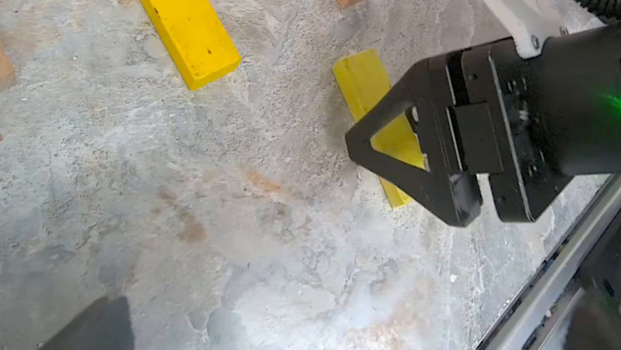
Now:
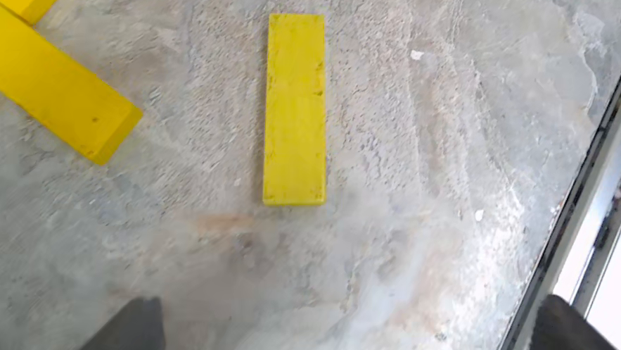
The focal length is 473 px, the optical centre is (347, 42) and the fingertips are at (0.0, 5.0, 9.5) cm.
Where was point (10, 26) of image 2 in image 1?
out of view
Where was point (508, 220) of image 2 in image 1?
[472, 293]
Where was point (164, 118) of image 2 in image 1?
[249, 81]
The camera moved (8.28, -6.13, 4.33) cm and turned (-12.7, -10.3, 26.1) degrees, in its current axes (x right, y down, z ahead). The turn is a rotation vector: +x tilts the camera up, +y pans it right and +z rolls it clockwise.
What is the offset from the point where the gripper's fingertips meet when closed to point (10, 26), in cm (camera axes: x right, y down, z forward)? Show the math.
Same point in image 1: out of view, so can't triangulate
Estimated depth ≈ 22.7 cm
Right of the camera = (x - centre x) * depth / focal length = (10 - 347) * 22.7 / 473 = -16.2 cm
Down from the camera = (y - centre y) * depth / focal length = (26 - 42) * 22.7 / 473 = -0.8 cm
From the fingertips = (right, down, depth) - fingertips = (-16.2, -0.8, 22.7) - (0.0, 5.0, 9.5) = (-16.2, -5.8, 13.2) cm
Between the fingers? no
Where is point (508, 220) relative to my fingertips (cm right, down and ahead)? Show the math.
Same point in image 1: (472, 293)
Lens distortion: small
Corrected for the turn = (472, 293) rotated by (12.7, 10.3, -26.1) degrees = (631, 91)
Parallax in y = 91 - 220 = -129 px
Pixels from centre = 91 - 42 = 49 px
Depth = (focal length * move down - pixels from centre * move ahead) / parallax = (473 * (-6.13) - 49 * 4.33) / (-129) = (-2899.49 - 212.17) / (-129) = -3111.66 / (-129) = 24.1 cm
Right of the camera ≈ 8.3 cm
Down from the camera ≈ 8.5 cm
From the fingertips = (right, down, depth) - fingertips = (8.3, 8.5, 24.1) - (0.0, 5.0, 9.5) = (8.3, 3.5, 14.6) cm
Between the fingers? no
